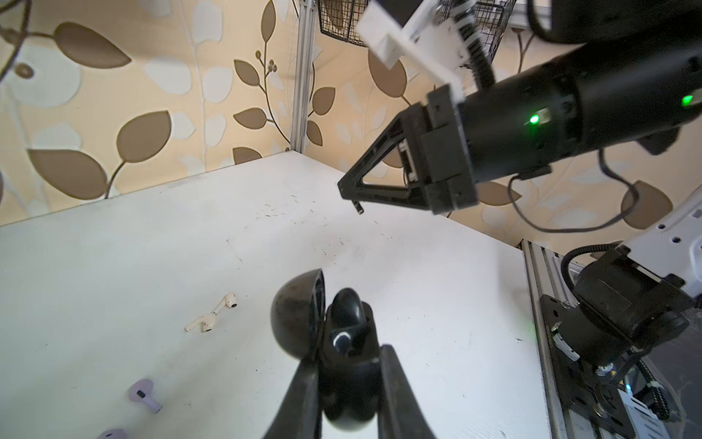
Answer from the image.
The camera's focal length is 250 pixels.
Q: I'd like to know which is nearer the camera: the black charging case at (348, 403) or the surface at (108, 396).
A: black charging case at (348, 403)
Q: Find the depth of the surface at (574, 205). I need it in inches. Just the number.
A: 21.8
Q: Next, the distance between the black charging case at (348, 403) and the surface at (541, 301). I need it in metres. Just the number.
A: 0.499
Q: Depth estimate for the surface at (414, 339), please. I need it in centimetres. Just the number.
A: 32.4
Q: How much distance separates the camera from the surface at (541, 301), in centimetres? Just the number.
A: 43.0
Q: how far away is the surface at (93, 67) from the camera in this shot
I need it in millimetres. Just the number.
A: 379
